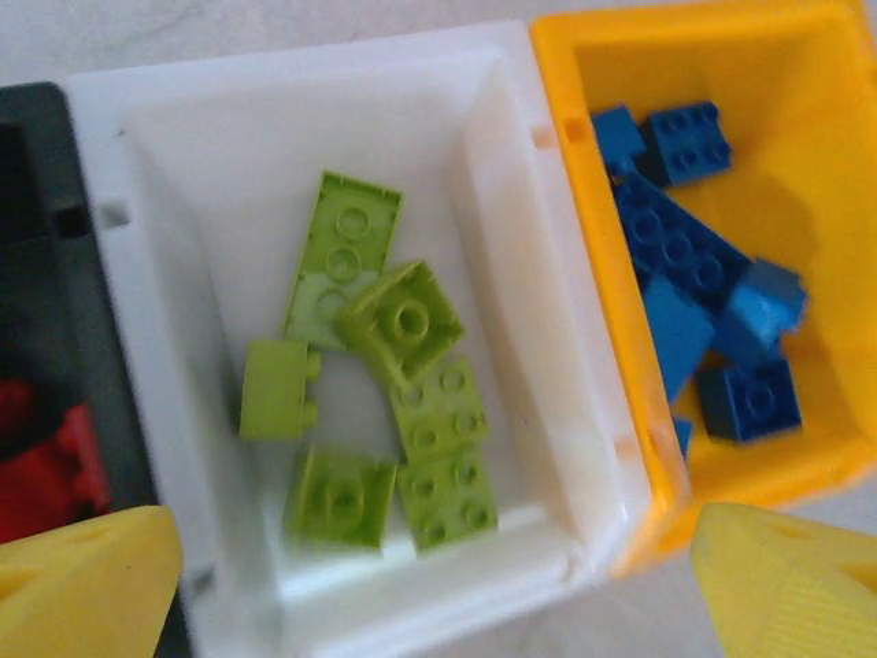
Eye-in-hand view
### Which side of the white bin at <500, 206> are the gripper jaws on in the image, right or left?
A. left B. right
A

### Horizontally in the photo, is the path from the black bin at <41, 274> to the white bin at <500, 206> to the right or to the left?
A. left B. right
B

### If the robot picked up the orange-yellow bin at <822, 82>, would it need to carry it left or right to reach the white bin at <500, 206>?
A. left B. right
A

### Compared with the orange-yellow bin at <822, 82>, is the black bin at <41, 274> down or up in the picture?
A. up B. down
B

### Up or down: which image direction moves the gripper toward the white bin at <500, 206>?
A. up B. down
A

